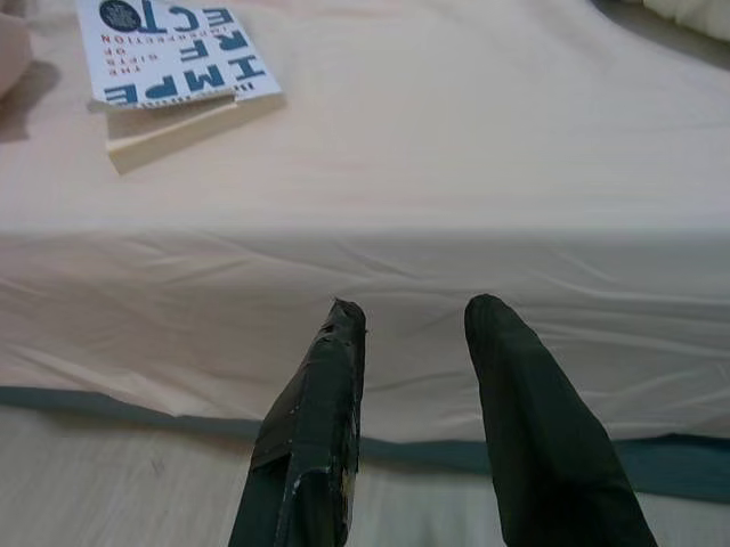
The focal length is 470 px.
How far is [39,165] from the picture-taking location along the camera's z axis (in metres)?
0.383

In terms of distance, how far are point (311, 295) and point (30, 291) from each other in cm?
24.1

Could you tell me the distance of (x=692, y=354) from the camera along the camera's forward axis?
10.50 inches

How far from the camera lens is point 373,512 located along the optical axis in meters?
0.572

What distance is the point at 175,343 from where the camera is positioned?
1.242 feet

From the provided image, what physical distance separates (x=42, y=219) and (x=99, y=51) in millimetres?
166

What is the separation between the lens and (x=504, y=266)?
0.261 m

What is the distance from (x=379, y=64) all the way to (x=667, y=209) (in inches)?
9.81

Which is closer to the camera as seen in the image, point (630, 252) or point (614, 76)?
point (630, 252)

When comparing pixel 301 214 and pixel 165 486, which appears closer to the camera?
pixel 301 214

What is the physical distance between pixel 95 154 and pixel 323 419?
1.302 ft

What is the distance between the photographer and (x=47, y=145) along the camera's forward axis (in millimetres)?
399

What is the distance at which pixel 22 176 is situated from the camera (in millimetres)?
379

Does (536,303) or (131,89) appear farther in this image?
(131,89)

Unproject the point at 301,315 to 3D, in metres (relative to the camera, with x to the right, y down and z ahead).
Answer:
(-0.046, 0.027, 0.320)

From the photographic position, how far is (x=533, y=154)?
284mm

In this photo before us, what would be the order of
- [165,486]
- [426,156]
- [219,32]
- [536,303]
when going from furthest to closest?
[165,486]
[219,32]
[426,156]
[536,303]

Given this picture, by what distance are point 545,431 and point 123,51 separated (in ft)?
1.573

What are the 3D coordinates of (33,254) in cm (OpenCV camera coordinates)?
(-25.0, -1.6, 34.8)

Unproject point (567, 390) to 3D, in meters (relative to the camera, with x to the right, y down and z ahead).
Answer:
(0.030, 0.017, 0.071)

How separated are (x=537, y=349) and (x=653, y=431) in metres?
0.312

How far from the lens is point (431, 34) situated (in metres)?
0.400

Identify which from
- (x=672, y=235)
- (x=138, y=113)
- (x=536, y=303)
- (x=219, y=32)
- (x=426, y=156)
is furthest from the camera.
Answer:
(x=219, y=32)
